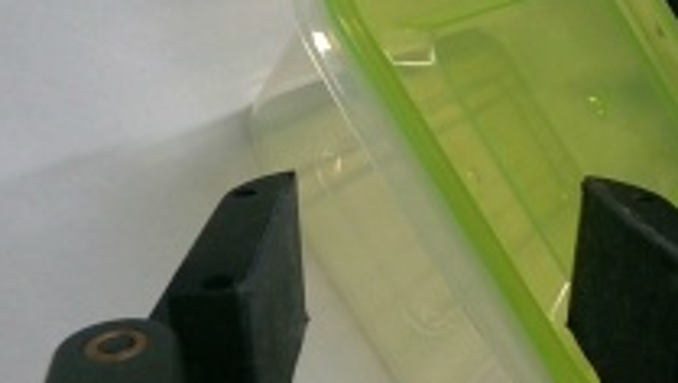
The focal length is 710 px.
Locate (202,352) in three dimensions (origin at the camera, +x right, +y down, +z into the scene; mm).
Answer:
(-14, 16, 72)

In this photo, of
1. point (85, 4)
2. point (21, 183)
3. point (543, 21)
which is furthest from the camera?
point (543, 21)

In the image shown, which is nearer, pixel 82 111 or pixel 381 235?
pixel 82 111

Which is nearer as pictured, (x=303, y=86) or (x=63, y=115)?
(x=63, y=115)

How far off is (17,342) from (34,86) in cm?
5.0

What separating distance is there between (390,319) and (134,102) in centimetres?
7.3

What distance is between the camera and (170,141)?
0.151 m

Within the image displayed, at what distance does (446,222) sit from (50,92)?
8.0cm

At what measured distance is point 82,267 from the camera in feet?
0.417

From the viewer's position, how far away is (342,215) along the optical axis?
166 mm

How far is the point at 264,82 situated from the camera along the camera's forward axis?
175 mm

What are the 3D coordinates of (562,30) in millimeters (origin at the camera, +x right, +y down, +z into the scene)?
(61, -43, 191)

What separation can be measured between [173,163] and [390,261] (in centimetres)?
5.4

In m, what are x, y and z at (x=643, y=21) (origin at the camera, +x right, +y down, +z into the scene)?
(0.092, -0.051, 0.211)

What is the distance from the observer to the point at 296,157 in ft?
0.543

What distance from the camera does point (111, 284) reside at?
129 mm

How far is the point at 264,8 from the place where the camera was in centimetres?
18.7

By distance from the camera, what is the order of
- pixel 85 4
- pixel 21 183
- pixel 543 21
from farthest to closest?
pixel 543 21 > pixel 85 4 > pixel 21 183

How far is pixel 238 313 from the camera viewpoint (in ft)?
0.234

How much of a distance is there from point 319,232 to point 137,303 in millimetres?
48

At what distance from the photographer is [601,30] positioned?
202mm

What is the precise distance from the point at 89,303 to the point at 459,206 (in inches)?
2.60
